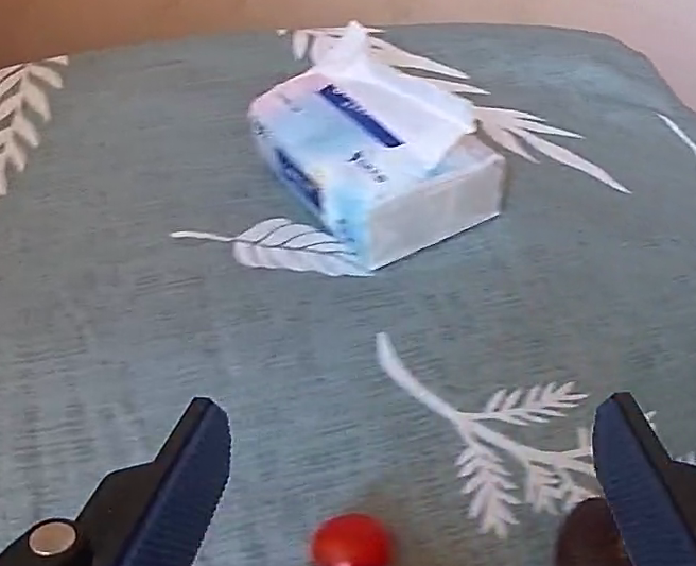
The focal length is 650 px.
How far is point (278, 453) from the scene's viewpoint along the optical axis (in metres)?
0.257

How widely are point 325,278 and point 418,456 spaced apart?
10.7cm

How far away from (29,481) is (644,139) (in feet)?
1.427

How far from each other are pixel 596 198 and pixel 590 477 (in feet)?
0.639

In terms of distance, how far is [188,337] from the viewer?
0.298m

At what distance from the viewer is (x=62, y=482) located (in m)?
0.241

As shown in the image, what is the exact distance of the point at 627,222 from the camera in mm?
362

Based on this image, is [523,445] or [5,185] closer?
[523,445]

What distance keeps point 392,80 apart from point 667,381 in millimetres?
211

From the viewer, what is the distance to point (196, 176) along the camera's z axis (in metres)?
0.385

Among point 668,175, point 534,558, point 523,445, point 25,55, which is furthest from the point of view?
point 25,55

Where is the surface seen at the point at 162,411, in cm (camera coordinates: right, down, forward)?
(-8.0, 5.5, 26.9)

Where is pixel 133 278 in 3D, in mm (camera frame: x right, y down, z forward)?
(-110, -1, 322)

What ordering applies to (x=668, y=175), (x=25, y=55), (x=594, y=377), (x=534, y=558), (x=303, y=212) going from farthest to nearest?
1. (x=25, y=55)
2. (x=668, y=175)
3. (x=303, y=212)
4. (x=594, y=377)
5. (x=534, y=558)

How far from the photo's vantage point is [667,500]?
82 mm

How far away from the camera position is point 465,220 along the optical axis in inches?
13.71

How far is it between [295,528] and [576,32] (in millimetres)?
468

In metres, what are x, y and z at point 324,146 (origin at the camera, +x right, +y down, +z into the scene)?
(-0.013, -0.071, 0.336)

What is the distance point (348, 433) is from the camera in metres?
0.264

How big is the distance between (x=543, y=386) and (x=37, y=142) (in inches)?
13.69

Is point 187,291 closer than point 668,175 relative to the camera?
Yes

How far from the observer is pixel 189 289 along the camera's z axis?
31.9cm

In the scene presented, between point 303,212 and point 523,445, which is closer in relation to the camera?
point 523,445
